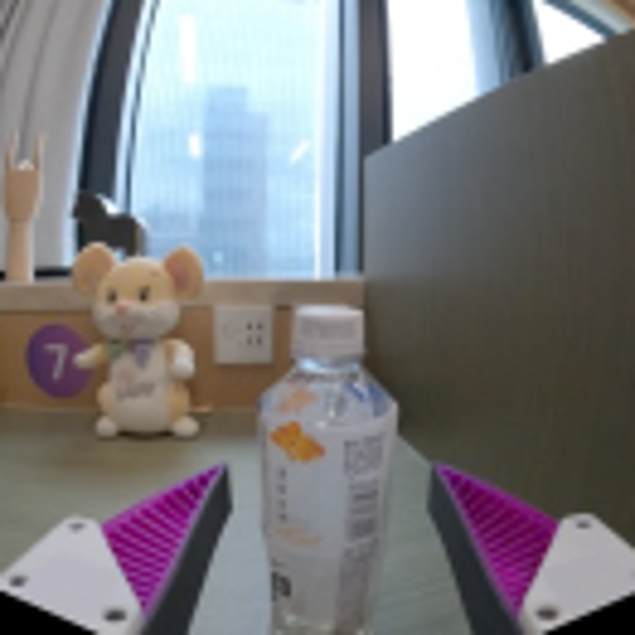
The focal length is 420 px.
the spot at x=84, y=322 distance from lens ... 22.9 in
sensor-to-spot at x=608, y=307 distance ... 9.0 in
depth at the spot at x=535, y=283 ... 11.8 in
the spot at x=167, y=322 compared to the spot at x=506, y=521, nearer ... The spot at x=506, y=521
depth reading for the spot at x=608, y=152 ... 8.2 in
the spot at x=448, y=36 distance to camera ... 50.7 in
